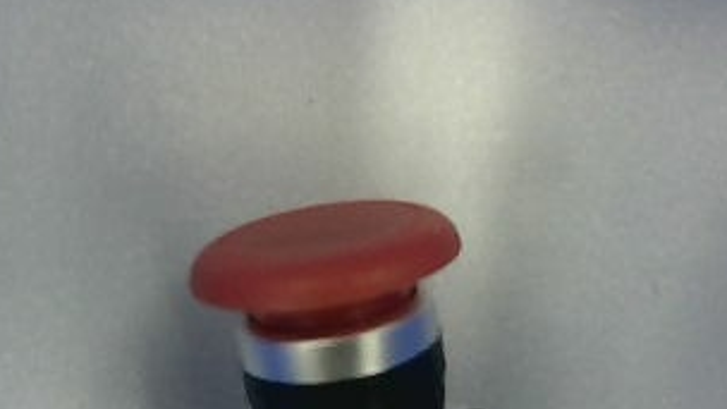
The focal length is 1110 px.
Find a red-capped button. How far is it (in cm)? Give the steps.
Position in the image: (326, 269)
Endpoints: (196, 295), (460, 242)
Apparent span = √((460 - 196)² + (295 - 242)²) = 269 px
Actual span ≈ 3.7 cm
Depth = focal length × actual span / apparent span = 1110 × 3.7 / 269 = 15.3 cm
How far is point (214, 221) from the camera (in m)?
0.177
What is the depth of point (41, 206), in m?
0.175
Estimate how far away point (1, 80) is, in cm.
17.1
